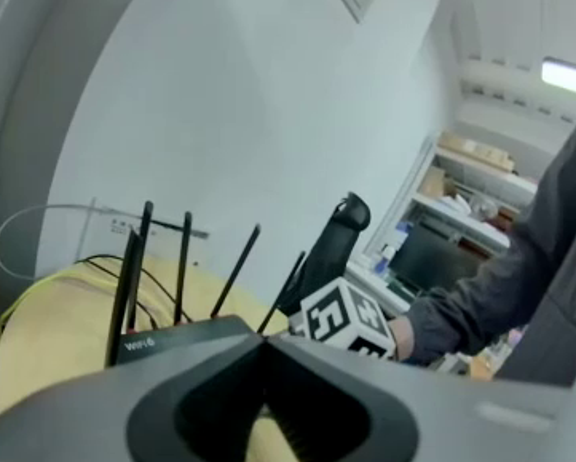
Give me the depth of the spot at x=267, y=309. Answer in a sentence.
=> The z-distance from the camera to the spot at x=267, y=309 is 61.3 cm.
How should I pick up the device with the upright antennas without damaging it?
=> Hold its body, not the antennas.
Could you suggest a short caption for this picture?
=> A hand holding a patterned cube in a workspace
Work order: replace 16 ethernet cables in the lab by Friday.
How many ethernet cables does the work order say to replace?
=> The work order says to replace 16 ethernet cables.
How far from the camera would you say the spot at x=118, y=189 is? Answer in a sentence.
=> The distance from the camera to the spot at x=118, y=189 comes out to 43.0 cm.
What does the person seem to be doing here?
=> Holding a marker cube up near the gripper
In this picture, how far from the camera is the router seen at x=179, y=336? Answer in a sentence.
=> Along the camera's viewing axis, the router seen at x=179, y=336 is 31.0 cm out.
